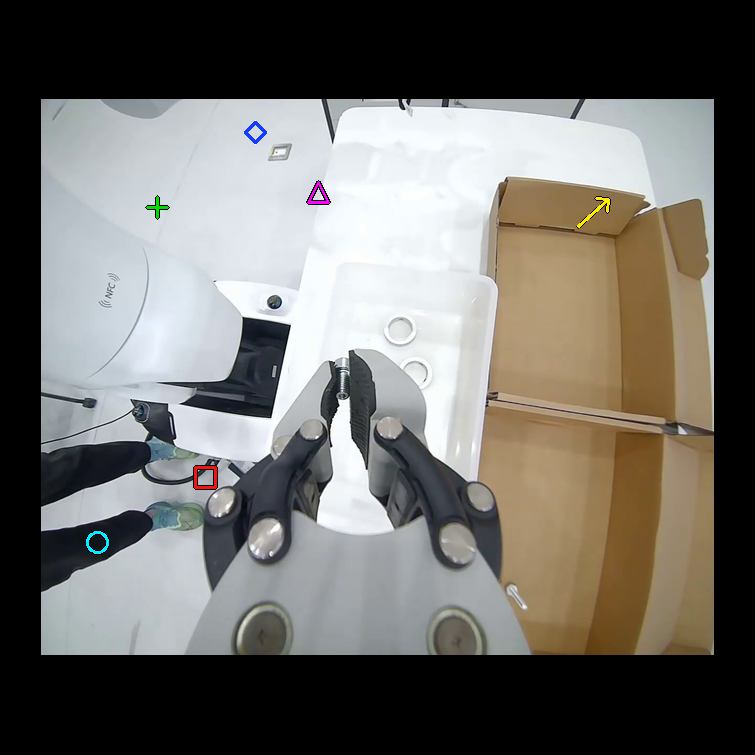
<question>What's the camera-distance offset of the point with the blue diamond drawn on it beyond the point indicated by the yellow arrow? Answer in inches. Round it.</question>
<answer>Something like 39 inches.</answer>
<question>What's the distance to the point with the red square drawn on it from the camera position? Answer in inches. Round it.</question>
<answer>About 40 inches from the camera.</answer>
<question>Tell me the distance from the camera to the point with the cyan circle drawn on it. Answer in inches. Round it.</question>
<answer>It's about 28 inches away.</answer>
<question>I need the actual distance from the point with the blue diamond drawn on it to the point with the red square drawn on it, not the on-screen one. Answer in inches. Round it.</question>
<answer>roughly 70 inches</answer>
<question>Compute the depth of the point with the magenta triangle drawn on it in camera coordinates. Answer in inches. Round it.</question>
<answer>Depth: 47 inches.</answer>
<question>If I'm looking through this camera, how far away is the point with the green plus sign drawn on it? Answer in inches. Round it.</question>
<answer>Roughly 53 inches.</answer>
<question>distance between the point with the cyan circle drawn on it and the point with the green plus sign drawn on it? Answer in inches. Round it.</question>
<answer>Roughly 63 inches in a straight line.</answer>
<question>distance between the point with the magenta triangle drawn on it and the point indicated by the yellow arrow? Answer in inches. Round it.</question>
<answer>About 47 inches apart.</answer>
